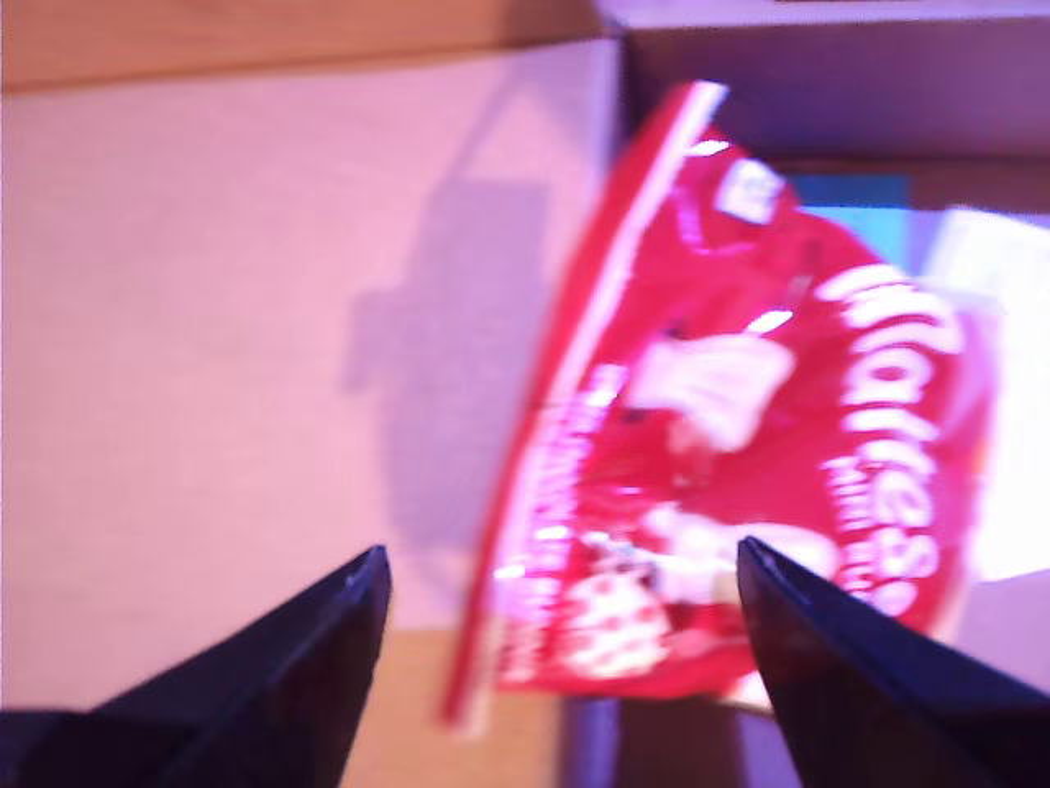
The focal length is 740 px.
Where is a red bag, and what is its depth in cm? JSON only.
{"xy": [771, 493], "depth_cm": 14.0}
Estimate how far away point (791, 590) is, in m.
0.108
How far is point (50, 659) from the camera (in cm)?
15.6
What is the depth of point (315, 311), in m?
0.162
